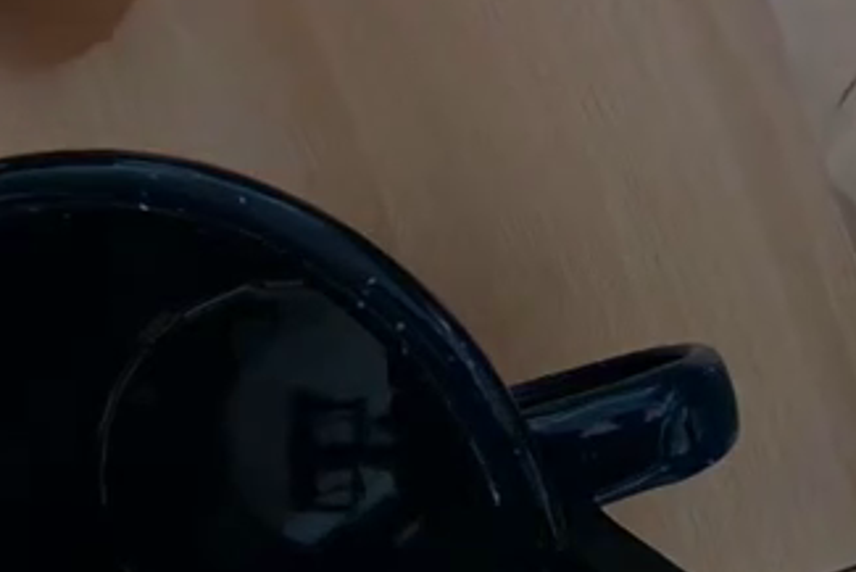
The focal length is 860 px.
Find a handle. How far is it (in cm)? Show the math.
Pixel: (628, 415)
Opposite edges: (612, 358), (652, 487)
Span in pixels = sqrt((652 - 612)^2 + (487 - 358)^2) = 135 px
Physical span ≈ 1.8 cm
Depth = focal length * physical span / span in pixels = 860 * 1.8 / 135 = 11.5 cm
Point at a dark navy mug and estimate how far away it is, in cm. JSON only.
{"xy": [114, 465], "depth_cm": 15.1}
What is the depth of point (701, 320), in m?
0.183
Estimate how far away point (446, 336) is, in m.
0.090
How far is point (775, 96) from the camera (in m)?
0.175
